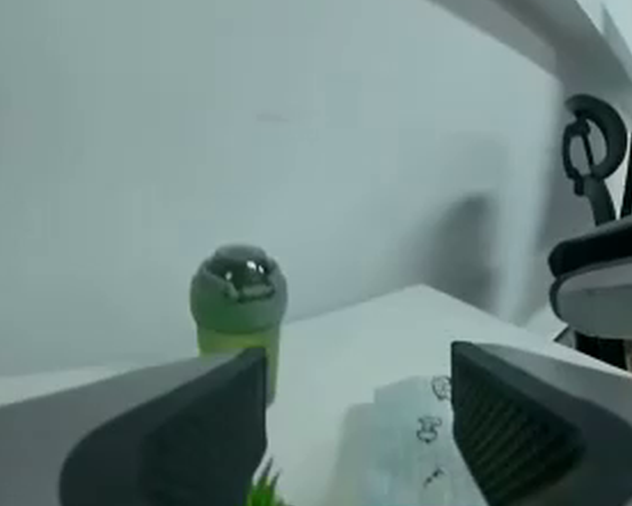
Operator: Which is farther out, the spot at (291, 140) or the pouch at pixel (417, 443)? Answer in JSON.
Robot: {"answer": "spot at (291, 140)"}
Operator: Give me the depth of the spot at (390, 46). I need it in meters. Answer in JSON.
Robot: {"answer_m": 0.540}
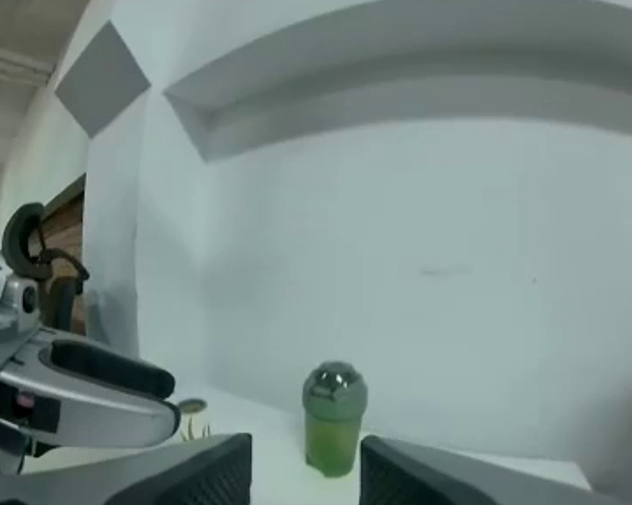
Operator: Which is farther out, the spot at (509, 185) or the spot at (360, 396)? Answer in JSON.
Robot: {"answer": "spot at (509, 185)"}
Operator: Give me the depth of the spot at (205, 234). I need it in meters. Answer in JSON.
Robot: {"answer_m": 0.700}
